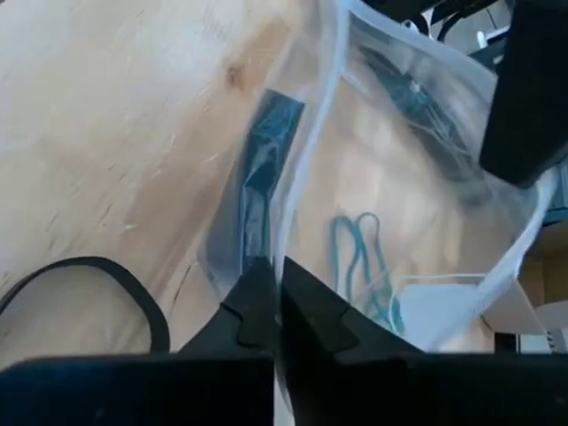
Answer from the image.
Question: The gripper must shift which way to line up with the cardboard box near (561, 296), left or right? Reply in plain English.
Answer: I'm going with right.

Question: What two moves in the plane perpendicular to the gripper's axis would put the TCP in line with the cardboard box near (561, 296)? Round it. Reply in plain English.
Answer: The gripper should go 30 centimeters right and 15 centimeters down.

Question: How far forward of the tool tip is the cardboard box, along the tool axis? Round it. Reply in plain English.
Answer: Roughly 22 centimeters.

